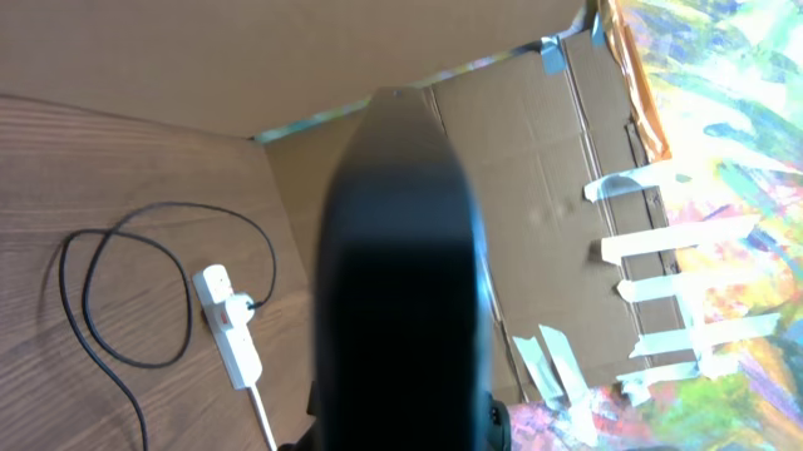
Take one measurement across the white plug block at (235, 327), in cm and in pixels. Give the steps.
Real size ≈ 20.9 cm
Opposite edges: (212, 265), (256, 380)
Apparent size = √((256 - 212)² + (380 - 265)²) = 123 px
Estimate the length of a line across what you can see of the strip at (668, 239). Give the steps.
Real size ≈ 33.5 cm
Opposite edges: (601, 253), (757, 222)
Apparent size = √((757 - 601)² + (253 - 222)²) = 159 px
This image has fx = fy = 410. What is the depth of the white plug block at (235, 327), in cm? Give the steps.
Depth = focal length × real size / apparent size = 410 × 20.9 / 123 = 69.7 cm
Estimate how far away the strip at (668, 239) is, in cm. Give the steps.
Depth = focal length × real size / apparent size = 410 × 33.5 / 159 = 86.4 cm
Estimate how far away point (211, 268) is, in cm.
66.2
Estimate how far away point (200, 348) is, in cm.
62.0
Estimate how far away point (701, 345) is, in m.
0.936
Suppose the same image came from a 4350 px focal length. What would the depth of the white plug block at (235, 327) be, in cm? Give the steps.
Depth = focal length × real size / apparent size = 4350 × 20.9 / 123 = 739.1 cm
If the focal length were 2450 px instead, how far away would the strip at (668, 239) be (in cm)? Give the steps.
Depth = focal length × real size / apparent size = 2450 × 33.5 / 159 = 516.2 cm
